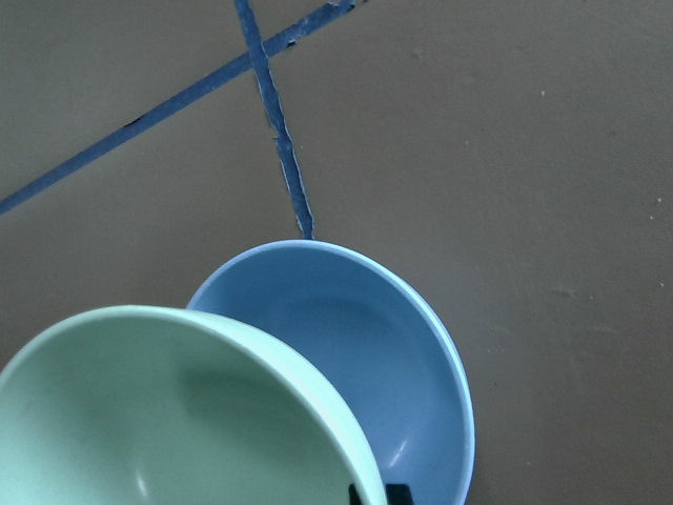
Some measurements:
real distance the point at x=576, y=260 to the blue bowl seen at x=347, y=346: 10.9 centimetres
dist the point at x=107, y=263 to the green bowl seen at x=158, y=411: 15.8 centimetres
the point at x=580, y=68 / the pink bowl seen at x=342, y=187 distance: Pink bowl not visible
